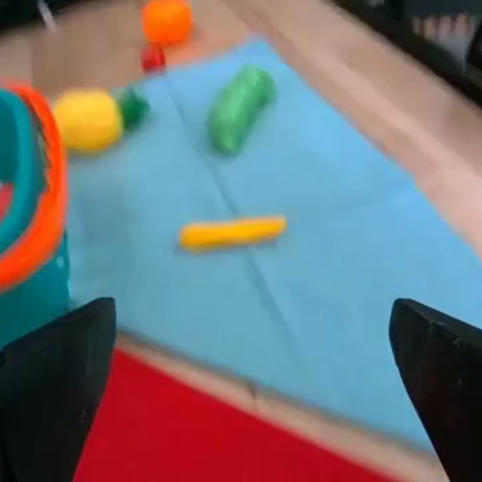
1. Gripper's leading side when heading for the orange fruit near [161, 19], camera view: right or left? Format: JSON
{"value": "left"}
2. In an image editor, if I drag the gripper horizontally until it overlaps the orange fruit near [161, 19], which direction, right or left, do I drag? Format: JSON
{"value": "left"}
